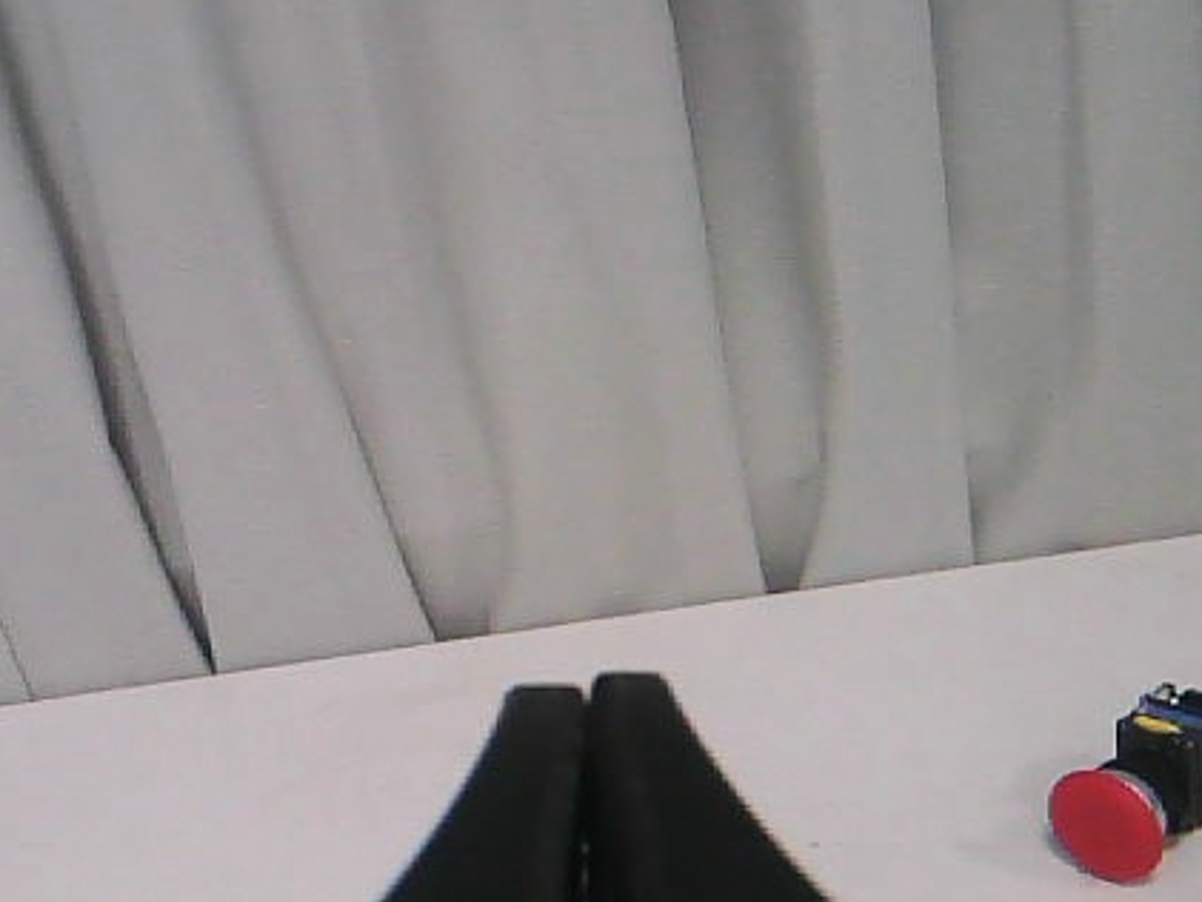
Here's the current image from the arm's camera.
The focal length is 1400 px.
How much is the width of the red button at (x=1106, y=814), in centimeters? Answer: 3.9 centimeters
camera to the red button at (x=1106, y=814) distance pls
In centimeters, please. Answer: 47.7 centimeters
